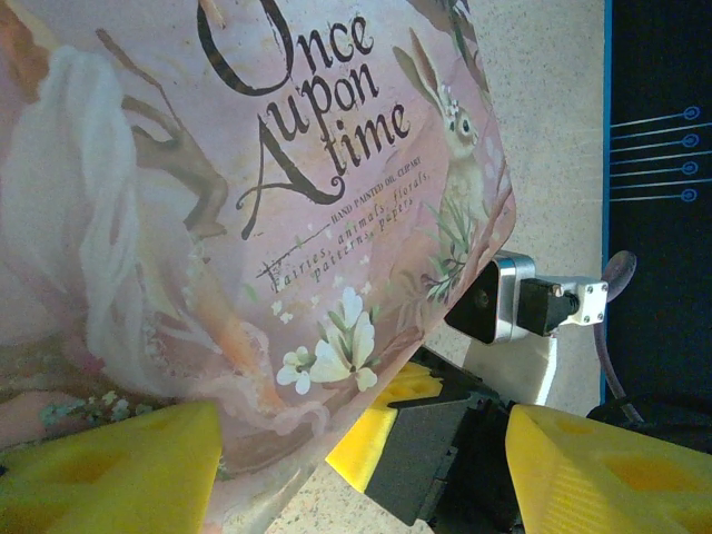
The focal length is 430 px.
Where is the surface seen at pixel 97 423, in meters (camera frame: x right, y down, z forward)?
(-0.048, 0.029, 0.080)

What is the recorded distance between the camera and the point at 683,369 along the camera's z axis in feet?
1.964

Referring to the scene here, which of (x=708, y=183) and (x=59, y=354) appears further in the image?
(x=708, y=183)

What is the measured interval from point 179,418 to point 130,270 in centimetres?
3.0

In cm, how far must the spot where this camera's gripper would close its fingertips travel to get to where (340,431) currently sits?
3.4

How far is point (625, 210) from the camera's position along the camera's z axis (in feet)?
2.103

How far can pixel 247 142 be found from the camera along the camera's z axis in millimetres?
100

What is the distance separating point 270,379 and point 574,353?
522 mm

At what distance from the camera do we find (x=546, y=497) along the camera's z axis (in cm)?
7.5

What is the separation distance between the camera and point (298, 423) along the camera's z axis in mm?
112

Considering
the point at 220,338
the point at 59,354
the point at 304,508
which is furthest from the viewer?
the point at 304,508

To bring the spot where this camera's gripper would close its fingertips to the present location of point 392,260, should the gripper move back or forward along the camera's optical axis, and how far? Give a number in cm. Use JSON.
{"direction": "forward", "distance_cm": 4.2}

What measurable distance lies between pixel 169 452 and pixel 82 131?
58mm

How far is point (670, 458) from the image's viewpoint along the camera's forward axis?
0.067 metres

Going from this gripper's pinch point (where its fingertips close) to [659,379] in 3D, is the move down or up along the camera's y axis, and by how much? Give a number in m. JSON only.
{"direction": "down", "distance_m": 0.130}

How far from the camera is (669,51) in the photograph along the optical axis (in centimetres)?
59.7

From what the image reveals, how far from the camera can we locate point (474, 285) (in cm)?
20.7

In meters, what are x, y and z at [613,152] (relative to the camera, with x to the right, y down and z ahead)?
(0.390, -0.172, 0.650)

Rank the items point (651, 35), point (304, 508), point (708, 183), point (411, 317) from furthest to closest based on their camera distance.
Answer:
point (651, 35) > point (708, 183) > point (304, 508) > point (411, 317)

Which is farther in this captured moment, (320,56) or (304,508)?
(304,508)

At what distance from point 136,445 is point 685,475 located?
85 millimetres

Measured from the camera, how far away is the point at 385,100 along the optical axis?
0.422 ft

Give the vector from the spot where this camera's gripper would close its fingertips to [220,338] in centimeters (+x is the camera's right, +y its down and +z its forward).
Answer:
(-3.2, -1.8, 0.5)

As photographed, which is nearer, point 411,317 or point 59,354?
point 59,354

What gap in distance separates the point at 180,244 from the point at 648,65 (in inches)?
29.53

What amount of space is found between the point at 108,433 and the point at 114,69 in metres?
0.065

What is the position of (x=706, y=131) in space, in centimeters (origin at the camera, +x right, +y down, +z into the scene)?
(46.8, -17.9, 57.1)
